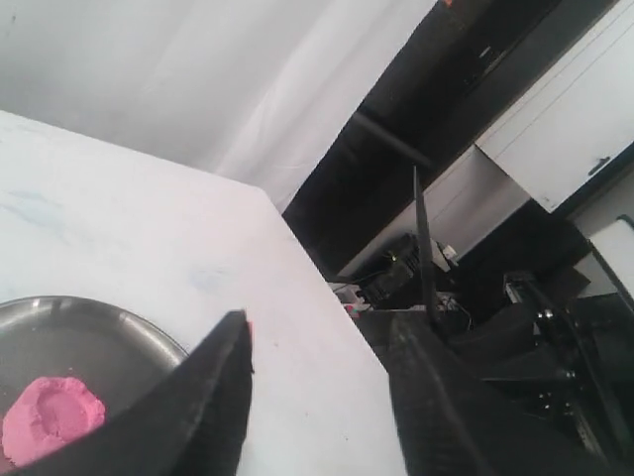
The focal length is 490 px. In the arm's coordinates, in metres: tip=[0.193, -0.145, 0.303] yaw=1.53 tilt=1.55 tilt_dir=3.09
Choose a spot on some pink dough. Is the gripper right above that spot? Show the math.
Pink dough: pixel (52, 417)
Spot straight below the gripper: below the image
Error right in the image ≈ -0.022 m
Error up in the image ≈ 0.173 m
Image right, in the arm's axes = (cos(yaw), sin(yaw)) = (cos(1.53), sin(1.53)) = (0.041, 0.999)
Image up, in the arm's axes = (-sin(yaw), cos(yaw)) = (-0.999, 0.041)
Move = error right × image right + error up × image up = -0.022 × (0.041, 0.999) + 0.173 × (-0.999, 0.041) = (-0.174, -0.015) m
Goal = tip + move = (0.193, -0.145) + (-0.174, -0.015) = (0.019, -0.160) m
Distance to move = √((-0.174)² + (-0.015)²) = 0.175 m
Lined up (within 0.02 m)? 0.175 ≥ 0.02, so no
